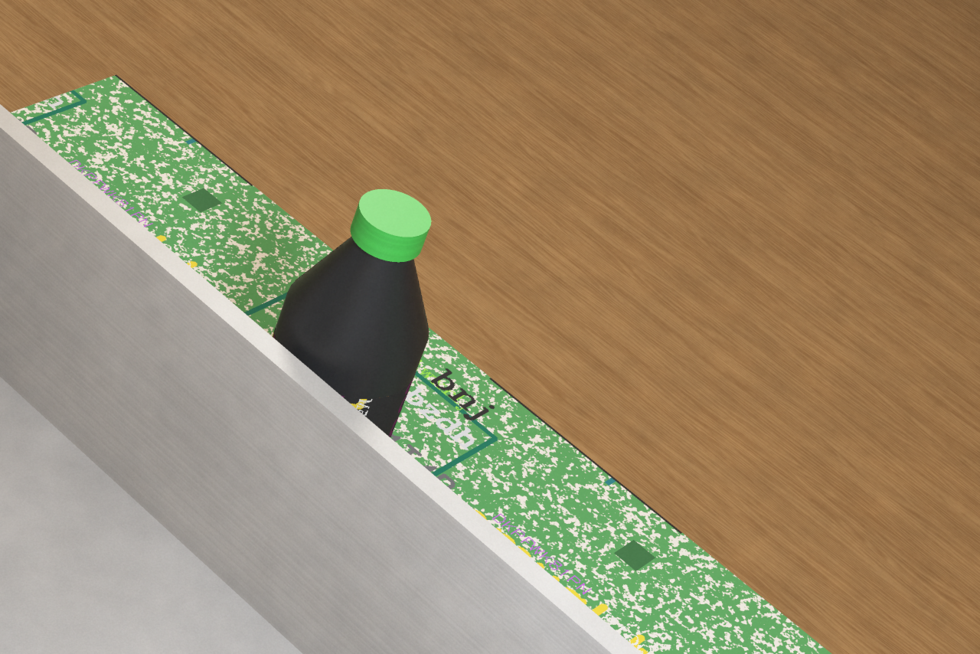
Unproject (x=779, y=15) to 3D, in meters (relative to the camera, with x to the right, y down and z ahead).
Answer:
(0.388, -0.417, 3.438)

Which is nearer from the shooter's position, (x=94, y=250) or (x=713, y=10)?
(x=94, y=250)

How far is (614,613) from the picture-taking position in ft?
3.790

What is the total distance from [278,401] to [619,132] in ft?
6.867

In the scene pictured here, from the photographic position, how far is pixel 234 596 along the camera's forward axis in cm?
108.6

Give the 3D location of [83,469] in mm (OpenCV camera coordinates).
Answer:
(-177, 62, 1116)

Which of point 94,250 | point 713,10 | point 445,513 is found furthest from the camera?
point 713,10

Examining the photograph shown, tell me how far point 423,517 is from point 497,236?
1.862 m

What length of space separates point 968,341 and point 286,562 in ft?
6.646

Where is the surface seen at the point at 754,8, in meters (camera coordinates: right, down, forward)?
(0.354, -0.426, 3.432)

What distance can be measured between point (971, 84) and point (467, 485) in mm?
2394

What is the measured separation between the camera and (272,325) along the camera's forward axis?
1.235 meters

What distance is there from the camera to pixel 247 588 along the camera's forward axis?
1082mm

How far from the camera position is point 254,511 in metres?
1.063

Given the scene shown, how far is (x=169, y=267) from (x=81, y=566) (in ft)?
0.434

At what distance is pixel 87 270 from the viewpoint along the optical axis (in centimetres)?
108.1

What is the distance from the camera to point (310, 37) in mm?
3044

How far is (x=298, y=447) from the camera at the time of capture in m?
1.032

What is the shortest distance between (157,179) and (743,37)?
2.148 m

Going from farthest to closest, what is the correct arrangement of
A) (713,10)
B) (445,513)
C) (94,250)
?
(713,10)
(94,250)
(445,513)

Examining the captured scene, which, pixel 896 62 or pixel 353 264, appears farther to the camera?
pixel 896 62

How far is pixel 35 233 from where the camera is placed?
1095 millimetres

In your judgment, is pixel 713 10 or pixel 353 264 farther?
pixel 713 10
